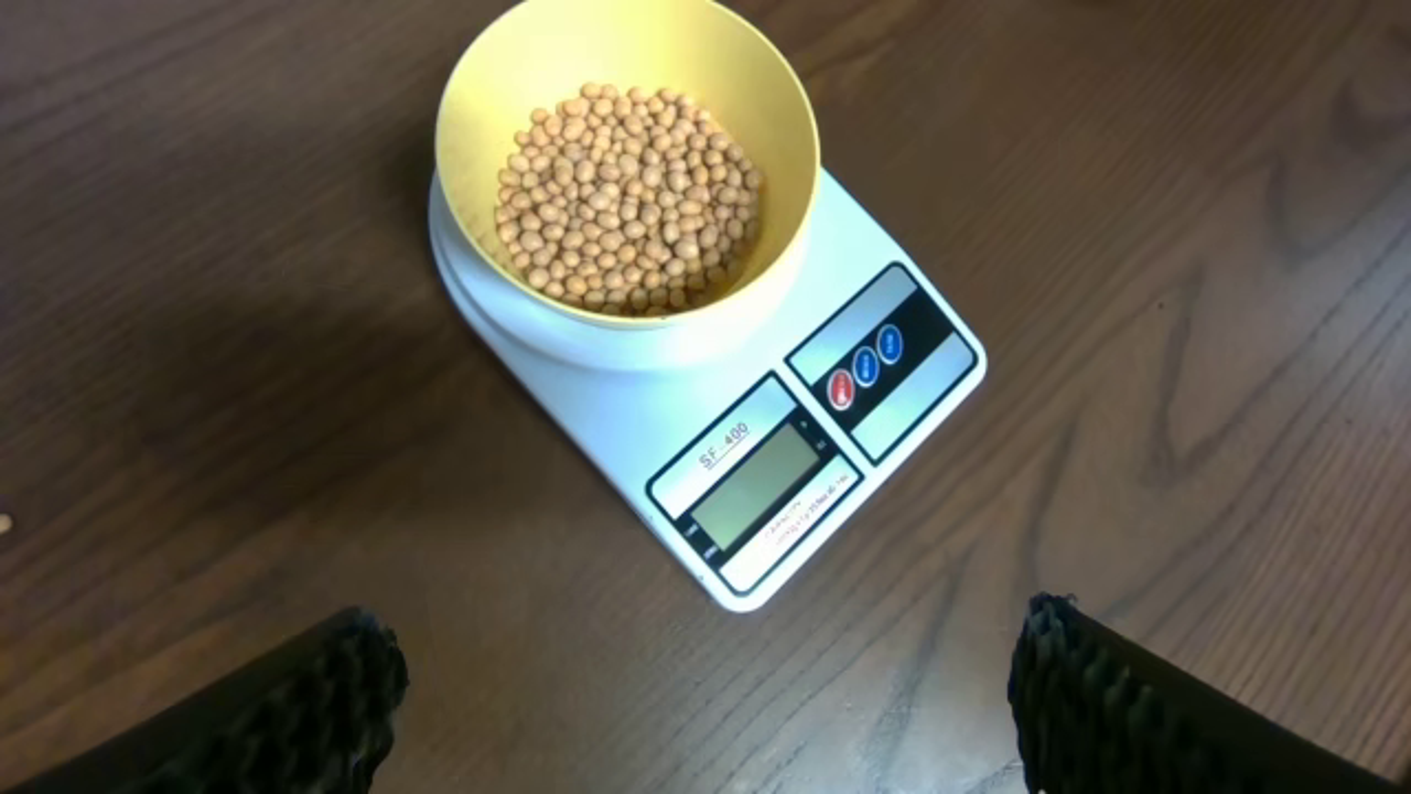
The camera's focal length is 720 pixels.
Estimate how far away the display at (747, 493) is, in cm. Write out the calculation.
Real size ≈ 5.1 cm
Opposite edges: (705, 533), (803, 441)
Size in the image = √((803 - 705)² + (533 - 441)²) = 134 px
Depth = focal length × real size / size in the image = 720 × 5.1 / 134 = 27.4 cm
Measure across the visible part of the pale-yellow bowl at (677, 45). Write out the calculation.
Real size ≈ 11.9 cm
Opposite edges: (437, 164), (819, 164)
Size in the image = 819 - 437 = 382 px
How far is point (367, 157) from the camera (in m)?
0.297
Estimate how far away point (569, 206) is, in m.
0.252
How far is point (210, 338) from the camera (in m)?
0.271
